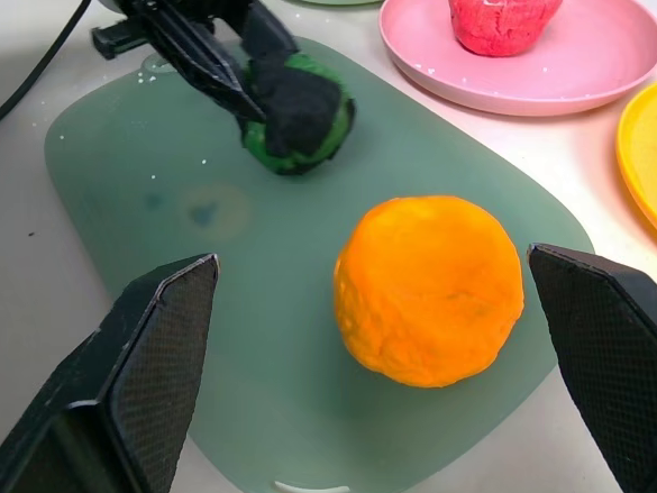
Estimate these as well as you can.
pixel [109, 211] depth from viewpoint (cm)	24
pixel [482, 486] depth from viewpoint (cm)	15
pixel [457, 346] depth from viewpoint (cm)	14
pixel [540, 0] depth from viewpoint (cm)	29
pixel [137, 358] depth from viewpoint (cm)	6
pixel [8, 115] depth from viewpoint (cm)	30
